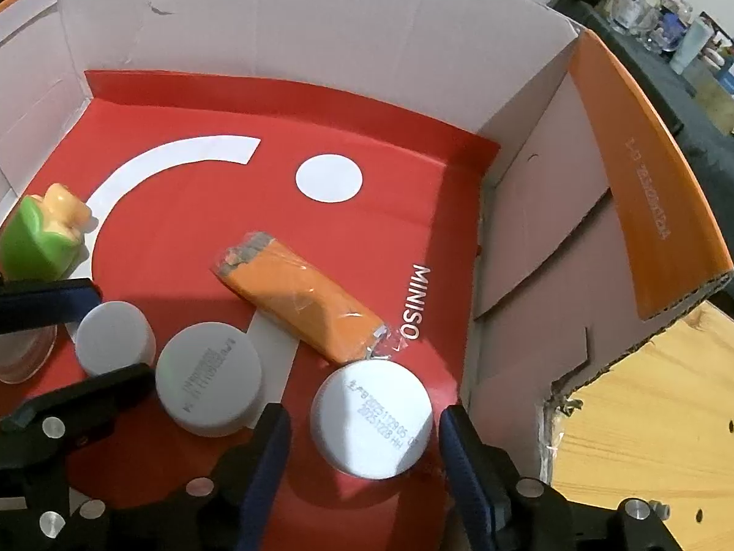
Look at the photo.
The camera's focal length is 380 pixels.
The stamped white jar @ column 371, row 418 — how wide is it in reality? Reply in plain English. The span of the stamped white jar @ column 371, row 418 from edge to edge is 3.8 cm.
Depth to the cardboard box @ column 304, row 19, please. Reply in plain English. From the viewpoint of this photo, the cardboard box @ column 304, row 19 is 13.1 cm away.
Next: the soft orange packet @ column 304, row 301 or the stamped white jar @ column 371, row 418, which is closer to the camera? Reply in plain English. Checking the soft orange packet @ column 304, row 301 against the stamped white jar @ column 371, row 418, the one with less depth is the stamped white jar.
